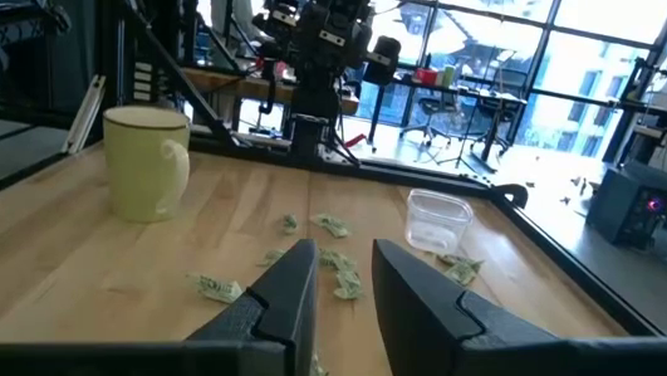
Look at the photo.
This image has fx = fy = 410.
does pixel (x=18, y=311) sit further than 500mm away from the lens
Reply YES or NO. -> NO
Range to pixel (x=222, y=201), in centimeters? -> 55.7cm
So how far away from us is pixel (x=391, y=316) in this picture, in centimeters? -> 9.1cm
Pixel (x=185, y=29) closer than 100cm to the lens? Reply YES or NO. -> NO
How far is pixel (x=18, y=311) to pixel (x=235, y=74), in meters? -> 1.508m
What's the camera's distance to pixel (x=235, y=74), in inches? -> 66.5in
